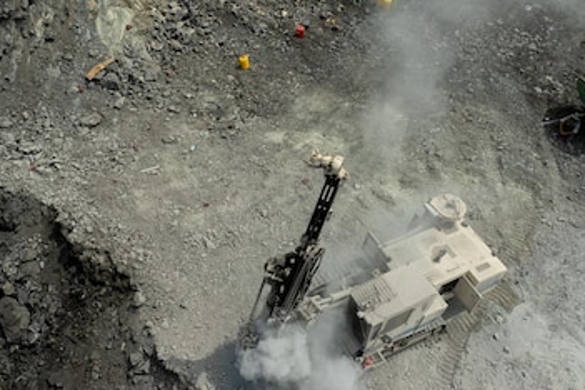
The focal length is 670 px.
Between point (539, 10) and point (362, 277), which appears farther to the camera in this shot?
point (539, 10)

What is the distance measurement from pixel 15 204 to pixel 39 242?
111 cm

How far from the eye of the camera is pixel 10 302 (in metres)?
15.4

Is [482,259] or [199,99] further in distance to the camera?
[199,99]

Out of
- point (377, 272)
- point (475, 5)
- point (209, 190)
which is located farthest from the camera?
point (475, 5)

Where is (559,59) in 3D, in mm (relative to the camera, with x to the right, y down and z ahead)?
(8400, -4324, 21997)

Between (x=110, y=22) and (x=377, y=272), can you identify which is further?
(x=110, y=22)

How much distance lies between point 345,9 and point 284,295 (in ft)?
42.1

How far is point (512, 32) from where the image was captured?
22447 millimetres

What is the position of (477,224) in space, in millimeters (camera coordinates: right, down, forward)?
(4792, 750, 18060)

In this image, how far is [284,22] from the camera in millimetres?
21724

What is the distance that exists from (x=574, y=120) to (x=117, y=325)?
14.1 meters

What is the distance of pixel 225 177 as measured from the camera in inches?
696

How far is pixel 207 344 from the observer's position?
14.8m

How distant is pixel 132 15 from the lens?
19.5m

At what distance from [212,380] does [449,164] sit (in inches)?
357

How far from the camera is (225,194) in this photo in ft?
56.9

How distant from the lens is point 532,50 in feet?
72.5

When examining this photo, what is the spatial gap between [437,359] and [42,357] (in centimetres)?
898

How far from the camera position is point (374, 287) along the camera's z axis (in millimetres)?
13678

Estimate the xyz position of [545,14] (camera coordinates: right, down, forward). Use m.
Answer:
(8.40, -6.05, 23.06)

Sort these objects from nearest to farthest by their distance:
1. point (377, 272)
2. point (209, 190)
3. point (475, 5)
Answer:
point (377, 272) < point (209, 190) < point (475, 5)

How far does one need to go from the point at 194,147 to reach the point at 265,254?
3803mm
